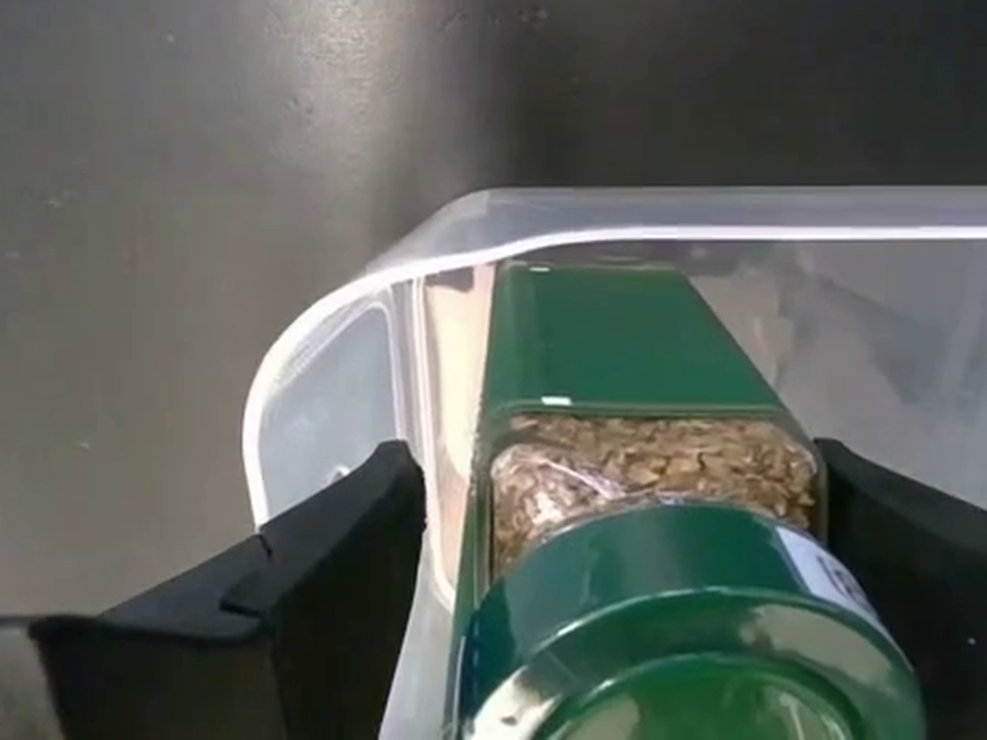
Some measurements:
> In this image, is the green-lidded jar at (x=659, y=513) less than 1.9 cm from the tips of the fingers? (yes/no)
No.
